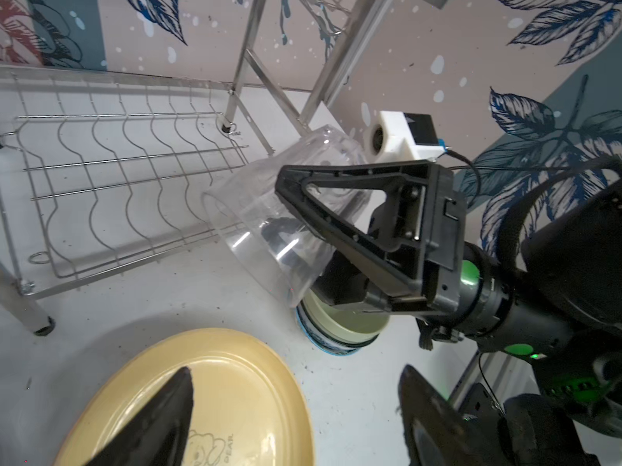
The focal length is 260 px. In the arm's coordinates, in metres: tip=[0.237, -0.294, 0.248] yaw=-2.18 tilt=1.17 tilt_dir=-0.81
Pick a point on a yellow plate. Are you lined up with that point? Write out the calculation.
Yellow plate: at (250, 428)
Spot straight below the gripper: (189, 423)
Offset right in the image ≈ 0.052 m
Offset up in the image ≈ -0.004 m
Image right, in the arm's axes = (cos(yaw), sin(yaw)) = (cos(-2.18), sin(-2.18)) = (-0.572, -0.820)
Image up, in the arm's axes = (-sin(yaw), cos(yaw)) = (0.820, -0.572)
Move = offset right × image right + offset up × image up = 0.052 × (-0.572, -0.820) + (-0.004) × (0.820, -0.572) = (-0.033, -0.040) m
Target = tip + move = (0.237, -0.294) + (-0.033, -0.040) = (0.204, -0.334) m
Distance to move = √((-0.033)² + (-0.040)²) = 0.052 m
Lined up (within 0.02 m)? 0.052 ≥ 0.02, so no
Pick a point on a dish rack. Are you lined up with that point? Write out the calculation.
Dish rack: at (105, 149)
Spot straight below the gripper: (189, 423)
Offset right in the image ≈ -0.186 m
Offset up in the image ≈ 0.297 m
Image right, in the arm's axes = (cos(yaw), sin(yaw)) = (cos(-2.18), sin(-2.18)) = (-0.572, -0.820)
Image up, in the arm's axes = (-sin(yaw), cos(yaw)) = (0.820, -0.572)
Move = offset right × image right + offset up × image up = -0.186 × (-0.572, -0.820) + 0.297 × (0.820, -0.572) = (0.350, -0.017) m
Target = tip + move = (0.237, -0.294) + (0.350, -0.017) = (0.587, -0.311) m
Distance to move = √(0.350² + (-0.017)²) = 0.350 m
Lined up (within 0.02 m)? 0.350 ≥ 0.02, so no
